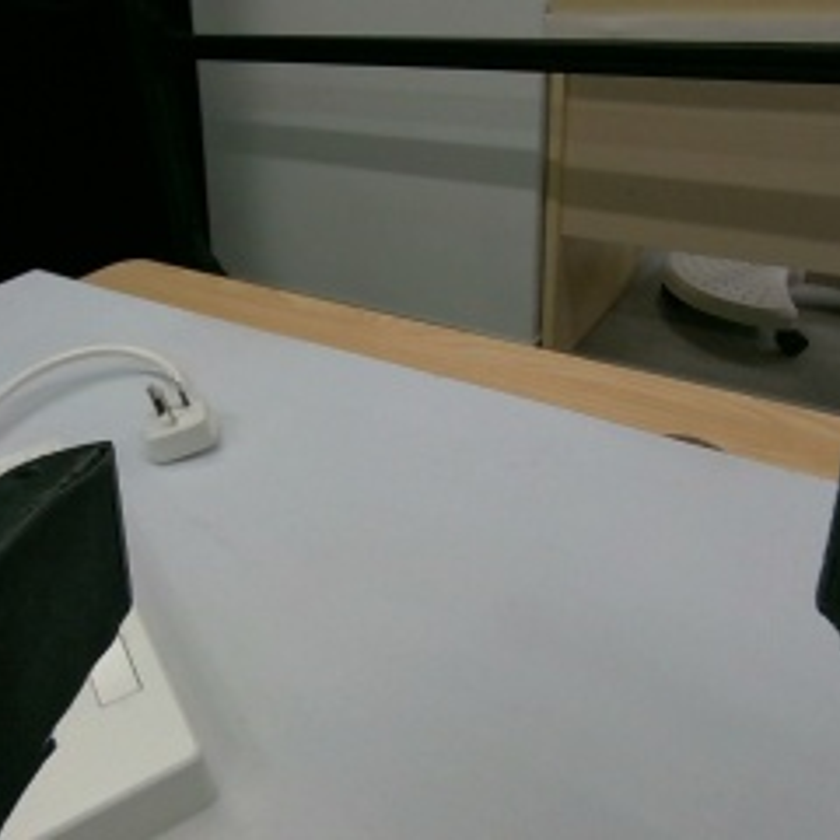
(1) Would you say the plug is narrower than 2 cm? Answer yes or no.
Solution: no
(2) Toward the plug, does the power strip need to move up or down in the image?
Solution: up
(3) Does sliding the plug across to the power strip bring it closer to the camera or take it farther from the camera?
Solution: closer
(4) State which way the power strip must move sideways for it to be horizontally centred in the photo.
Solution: right
